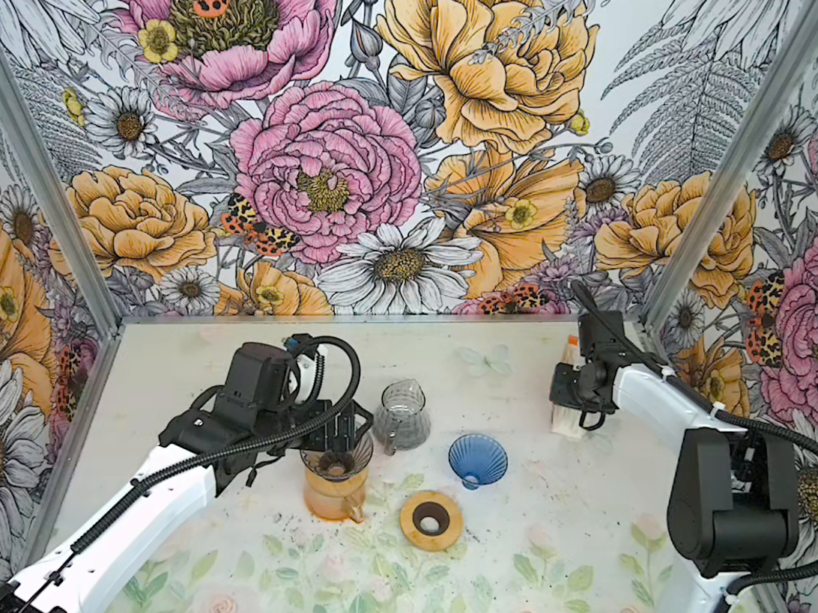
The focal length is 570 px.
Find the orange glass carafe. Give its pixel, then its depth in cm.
(326, 499), 89.4 cm
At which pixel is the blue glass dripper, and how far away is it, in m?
(476, 459), 0.975 m
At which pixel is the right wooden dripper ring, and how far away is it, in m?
(431, 543), 0.892 m
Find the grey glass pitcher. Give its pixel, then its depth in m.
(408, 425), 0.989 m
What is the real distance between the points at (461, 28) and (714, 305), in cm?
68.8
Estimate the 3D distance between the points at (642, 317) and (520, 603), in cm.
73.5
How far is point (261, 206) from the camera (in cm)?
106.6
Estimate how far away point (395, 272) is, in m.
1.191
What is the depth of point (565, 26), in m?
0.843
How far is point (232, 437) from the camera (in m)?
0.566
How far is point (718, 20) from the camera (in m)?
0.839
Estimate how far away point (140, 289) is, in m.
1.221
